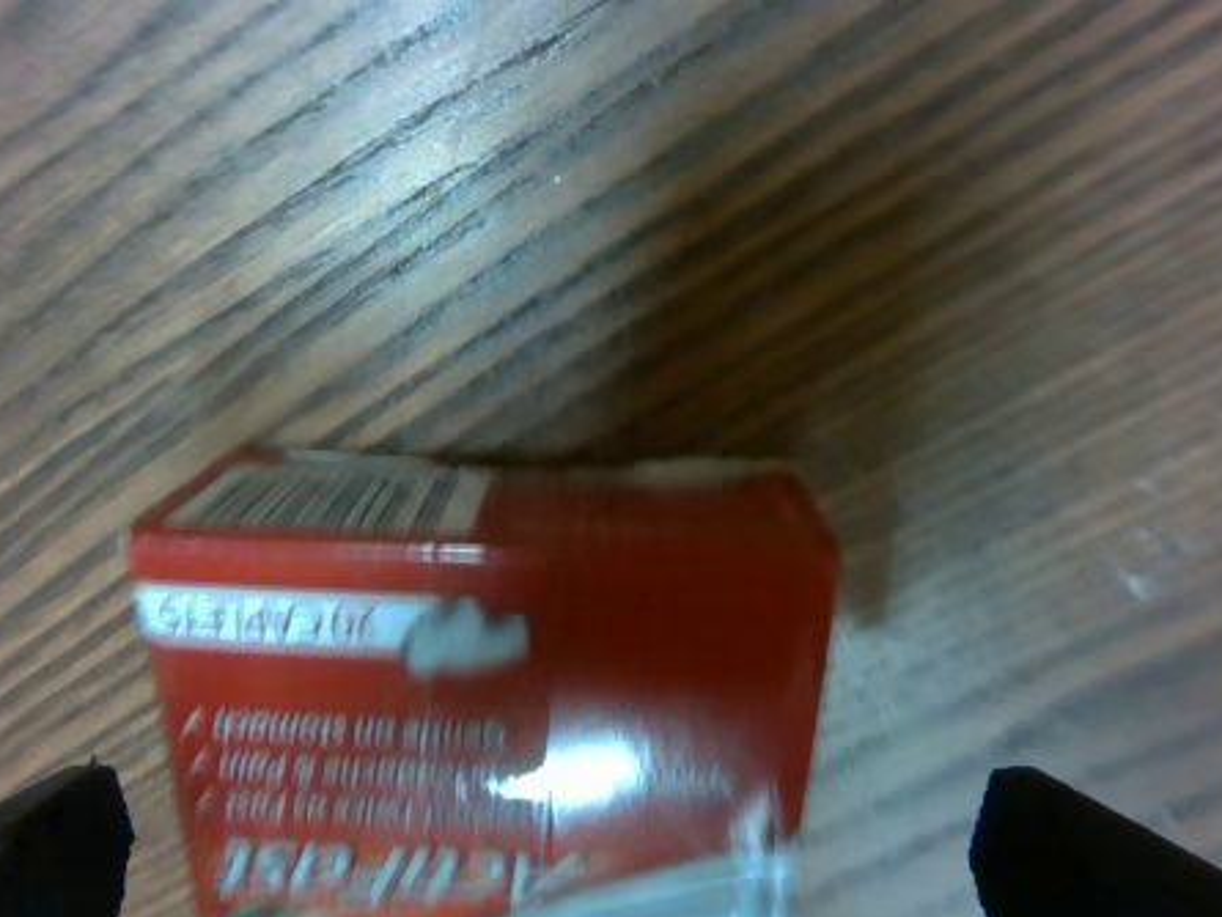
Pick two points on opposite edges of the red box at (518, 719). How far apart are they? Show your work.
True size: about 6.6 cm
Opposite edges: (166, 719), (814, 719)
Apparent size = 814 - 166 = 648 px
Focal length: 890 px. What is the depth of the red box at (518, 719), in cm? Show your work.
Depth = focal length * true size / apparent size = 890 * 6.6 / 648 = 9.1 cm
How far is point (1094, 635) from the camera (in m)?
0.115
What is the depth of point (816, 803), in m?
0.128
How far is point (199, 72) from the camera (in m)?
0.097
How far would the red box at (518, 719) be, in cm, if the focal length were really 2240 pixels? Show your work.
Depth = focal length * true size / apparent size = 2240 * 6.6 / 648 = 22.8 cm
